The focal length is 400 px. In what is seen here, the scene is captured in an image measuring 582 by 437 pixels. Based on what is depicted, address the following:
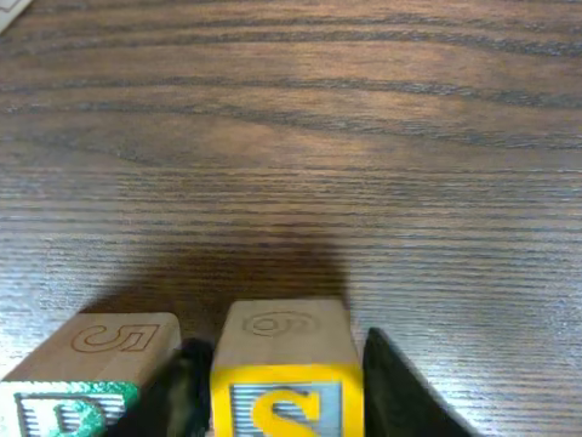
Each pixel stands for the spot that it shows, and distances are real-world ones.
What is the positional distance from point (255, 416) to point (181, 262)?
0.046m

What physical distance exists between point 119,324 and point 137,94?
0.059 m

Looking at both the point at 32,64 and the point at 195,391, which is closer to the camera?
the point at 195,391

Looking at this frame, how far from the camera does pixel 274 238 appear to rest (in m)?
0.104

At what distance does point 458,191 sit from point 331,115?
0.123 ft

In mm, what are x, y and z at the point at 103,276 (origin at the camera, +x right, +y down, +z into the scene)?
(-51, 16, 105)

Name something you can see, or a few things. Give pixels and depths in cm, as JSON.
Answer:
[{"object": "green-lettered block", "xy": [84, 372], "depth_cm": 8.0}]

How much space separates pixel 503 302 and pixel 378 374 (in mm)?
53

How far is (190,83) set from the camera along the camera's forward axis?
9.5 cm

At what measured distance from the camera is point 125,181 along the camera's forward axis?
3.94 inches

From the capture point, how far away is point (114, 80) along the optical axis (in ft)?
0.312

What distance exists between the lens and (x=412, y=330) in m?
0.110

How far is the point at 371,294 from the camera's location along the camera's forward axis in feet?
0.352

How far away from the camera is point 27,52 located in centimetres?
9.3

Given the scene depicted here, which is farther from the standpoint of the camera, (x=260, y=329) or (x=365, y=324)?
(x=365, y=324)

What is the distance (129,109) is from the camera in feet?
0.316

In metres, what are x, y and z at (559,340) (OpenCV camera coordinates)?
(0.074, 0.034, 0.111)
